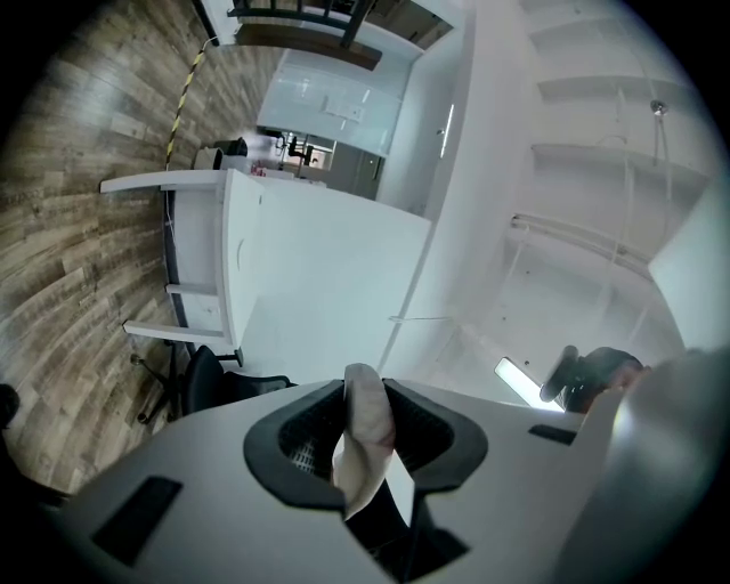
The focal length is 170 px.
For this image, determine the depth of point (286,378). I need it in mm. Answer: 1390 millimetres, roughly.
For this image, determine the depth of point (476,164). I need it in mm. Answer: 1343 millimetres, roughly.
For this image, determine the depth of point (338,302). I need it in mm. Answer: 1537 millimetres, roughly.
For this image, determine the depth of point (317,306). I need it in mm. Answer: 1483 millimetres, roughly.
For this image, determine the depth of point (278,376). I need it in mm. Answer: 1388 millimetres, roughly.
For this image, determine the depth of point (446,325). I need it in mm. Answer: 2141 millimetres, roughly.
